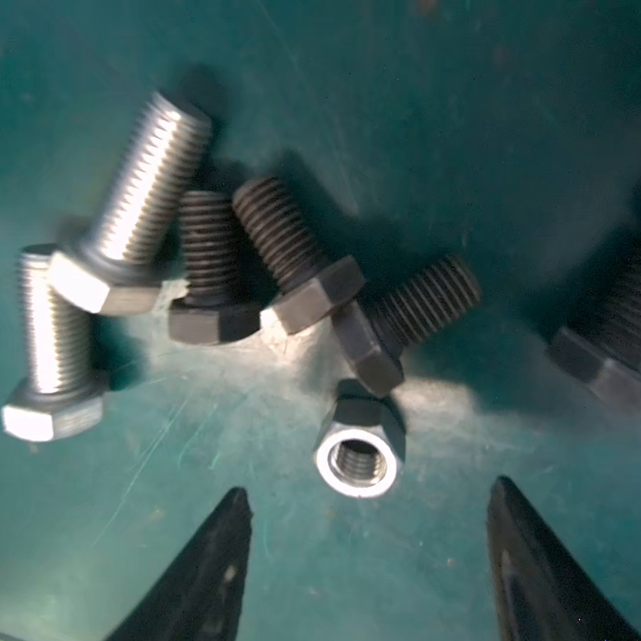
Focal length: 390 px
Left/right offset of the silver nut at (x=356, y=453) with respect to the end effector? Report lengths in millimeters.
Right: 1 millimeter
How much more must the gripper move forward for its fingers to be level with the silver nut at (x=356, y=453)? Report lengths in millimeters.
21 millimeters
